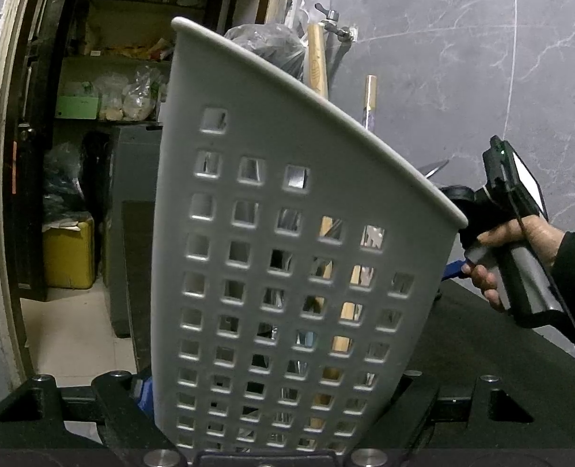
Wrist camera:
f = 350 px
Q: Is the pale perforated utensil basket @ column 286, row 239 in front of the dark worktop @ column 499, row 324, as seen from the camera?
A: yes
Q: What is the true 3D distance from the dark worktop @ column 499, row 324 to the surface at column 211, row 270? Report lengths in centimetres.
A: 44.3 centimeters
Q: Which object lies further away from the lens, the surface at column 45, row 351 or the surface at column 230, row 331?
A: the surface at column 45, row 351
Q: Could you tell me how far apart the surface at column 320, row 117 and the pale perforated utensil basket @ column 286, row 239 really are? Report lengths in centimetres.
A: 2.9 centimeters
